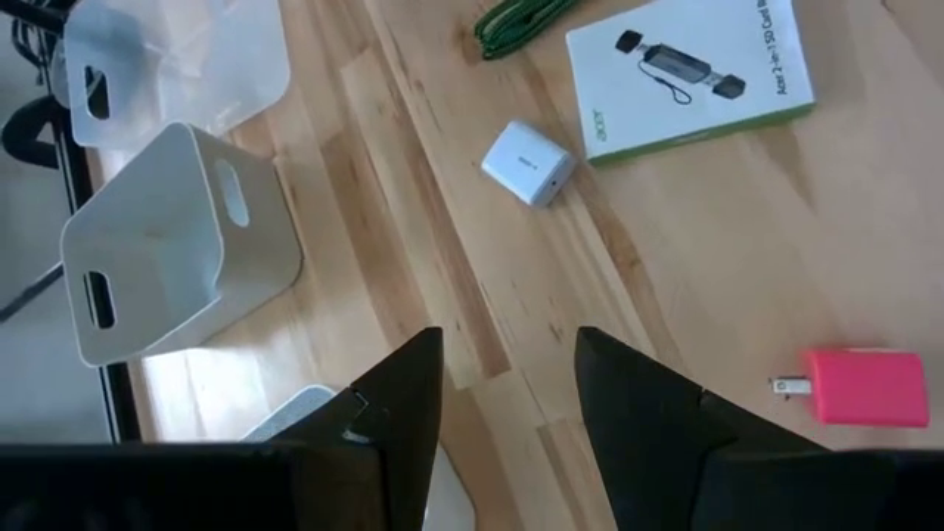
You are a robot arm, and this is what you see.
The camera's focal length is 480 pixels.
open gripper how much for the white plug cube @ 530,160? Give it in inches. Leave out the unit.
2.0
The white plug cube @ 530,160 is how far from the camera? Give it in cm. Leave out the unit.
28.9
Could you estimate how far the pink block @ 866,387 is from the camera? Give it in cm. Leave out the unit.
21.4
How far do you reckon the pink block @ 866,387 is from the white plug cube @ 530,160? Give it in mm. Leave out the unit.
202
